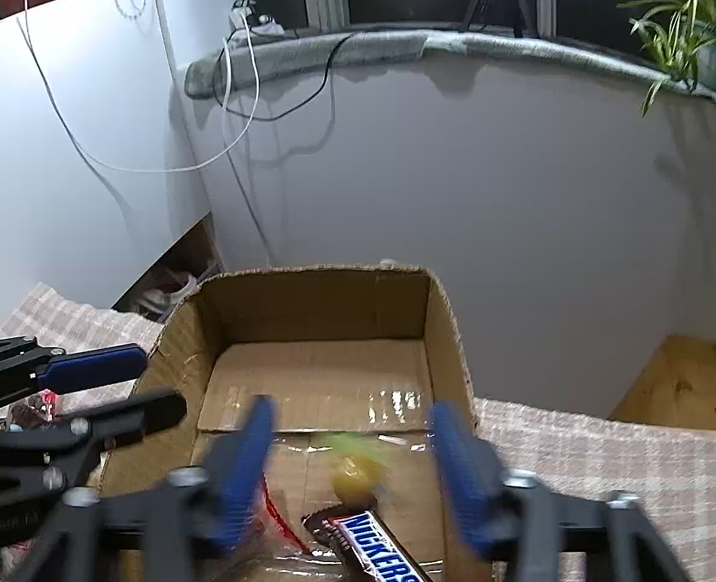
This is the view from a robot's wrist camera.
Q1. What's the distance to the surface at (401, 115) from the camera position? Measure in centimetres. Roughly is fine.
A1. 48 cm

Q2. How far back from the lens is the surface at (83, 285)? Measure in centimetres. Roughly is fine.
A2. 47 cm

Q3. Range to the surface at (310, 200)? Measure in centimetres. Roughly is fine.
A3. 63 cm

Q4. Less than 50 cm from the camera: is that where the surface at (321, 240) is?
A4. no

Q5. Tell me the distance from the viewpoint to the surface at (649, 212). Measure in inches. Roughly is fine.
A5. 16 in

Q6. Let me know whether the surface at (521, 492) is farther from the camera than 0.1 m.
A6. no

